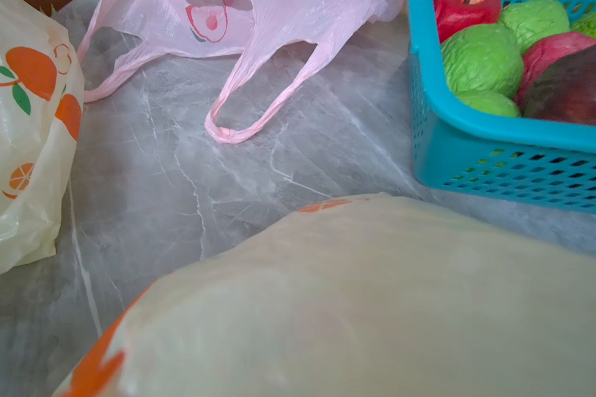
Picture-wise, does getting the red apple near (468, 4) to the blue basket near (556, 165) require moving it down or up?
Down.
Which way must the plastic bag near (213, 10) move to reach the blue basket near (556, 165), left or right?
Right.
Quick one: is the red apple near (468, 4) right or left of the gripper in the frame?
Right.
